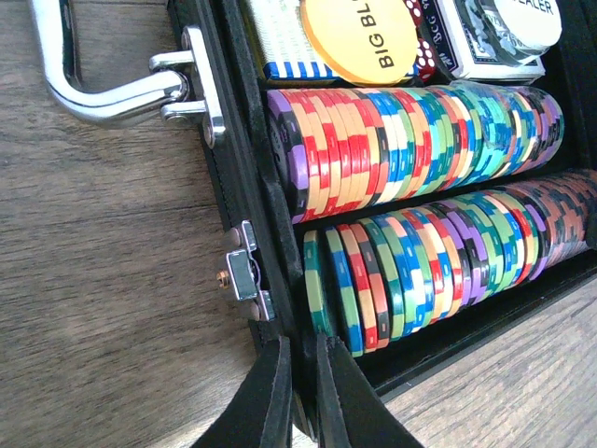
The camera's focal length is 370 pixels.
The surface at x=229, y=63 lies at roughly 9.7 cm from the camera.
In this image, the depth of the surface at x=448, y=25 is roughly 15.9 cm.
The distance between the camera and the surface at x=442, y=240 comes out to 11.5 cm.
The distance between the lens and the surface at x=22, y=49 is 10.7 cm.
